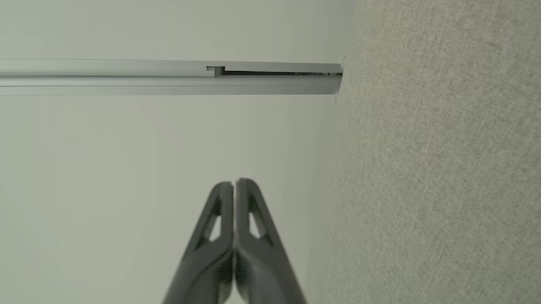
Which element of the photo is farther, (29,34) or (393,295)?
(29,34)

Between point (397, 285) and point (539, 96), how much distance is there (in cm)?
17.3

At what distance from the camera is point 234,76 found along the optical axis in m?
0.72

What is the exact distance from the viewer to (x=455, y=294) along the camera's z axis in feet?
0.72

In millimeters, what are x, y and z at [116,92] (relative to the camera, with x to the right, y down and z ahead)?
(-309, -120, 715)

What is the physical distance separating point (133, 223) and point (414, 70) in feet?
2.47

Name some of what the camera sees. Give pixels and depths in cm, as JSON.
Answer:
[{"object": "grey post", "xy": [49, 76], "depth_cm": 68.4}, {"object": "table", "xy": [537, 159], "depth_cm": 17.3}]

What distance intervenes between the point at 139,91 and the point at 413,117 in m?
0.57

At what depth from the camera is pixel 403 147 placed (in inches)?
11.76

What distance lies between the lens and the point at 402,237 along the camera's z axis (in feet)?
0.95

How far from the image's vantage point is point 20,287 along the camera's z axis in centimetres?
90.9

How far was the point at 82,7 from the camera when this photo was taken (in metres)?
0.63

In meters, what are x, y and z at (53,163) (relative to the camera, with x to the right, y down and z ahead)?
(-0.479, 0.025, 0.768)

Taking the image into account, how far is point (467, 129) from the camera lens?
0.22 meters

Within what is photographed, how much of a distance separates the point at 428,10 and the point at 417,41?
0.02m

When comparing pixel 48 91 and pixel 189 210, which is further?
pixel 189 210

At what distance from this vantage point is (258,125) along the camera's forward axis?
77.5 centimetres
